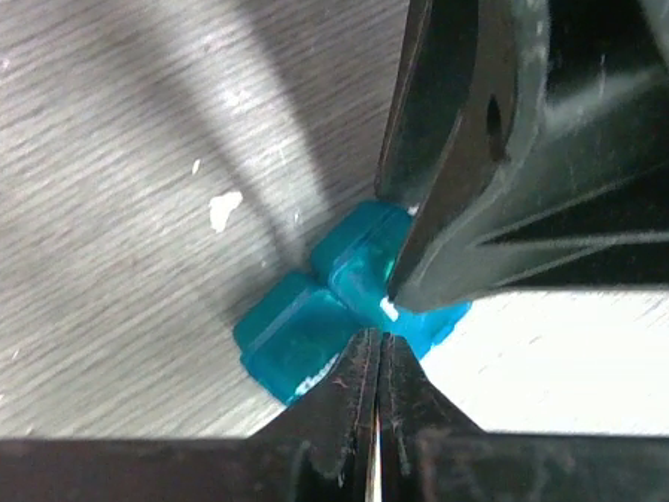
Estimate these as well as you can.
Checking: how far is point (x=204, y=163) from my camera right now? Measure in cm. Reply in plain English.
Estimated at 14.9 cm.
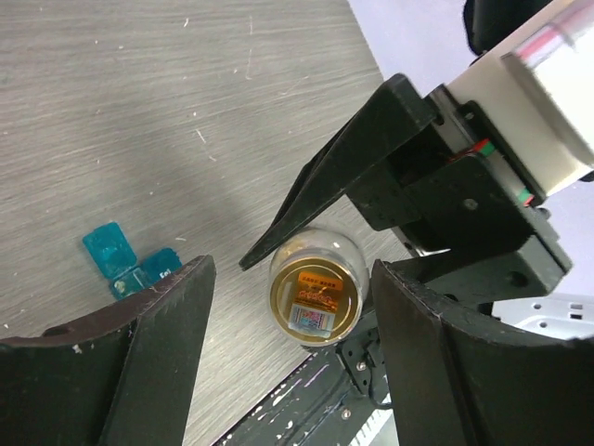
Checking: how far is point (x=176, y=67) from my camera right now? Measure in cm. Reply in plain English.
Estimated at 38.5 cm.
